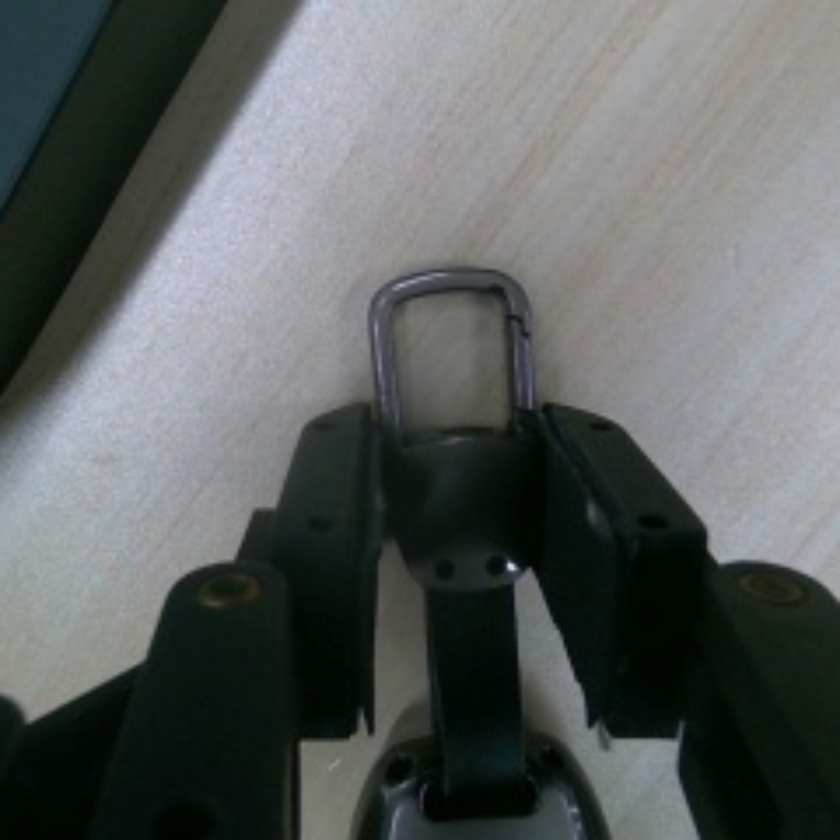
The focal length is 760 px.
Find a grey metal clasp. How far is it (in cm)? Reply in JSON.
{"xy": [453, 334], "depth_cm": 10.5}
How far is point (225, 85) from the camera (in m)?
0.097
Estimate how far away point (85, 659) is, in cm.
11.5
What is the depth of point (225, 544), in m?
0.112
